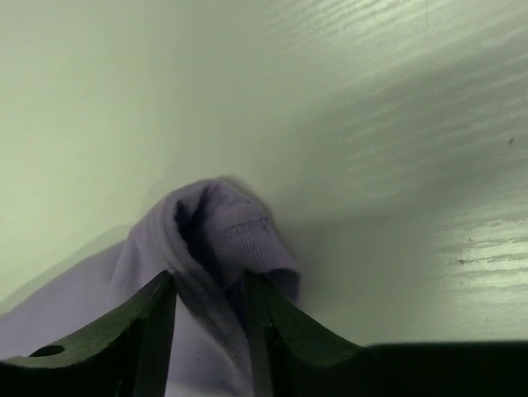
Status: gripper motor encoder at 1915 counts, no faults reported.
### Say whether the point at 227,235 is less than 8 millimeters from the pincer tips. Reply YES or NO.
NO.

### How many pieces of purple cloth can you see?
Just one.

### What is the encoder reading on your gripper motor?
1915 counts.

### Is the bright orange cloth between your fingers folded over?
The cloth at your fingers is folded over, but it's purple rather than bright orange.

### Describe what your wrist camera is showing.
A piece of purple fabric is bunched up between the dark gripper fingers at the bottom of the view. It lies on a pale surface with a greenish tint and some wood-like grain, with a soft shadow on the right.

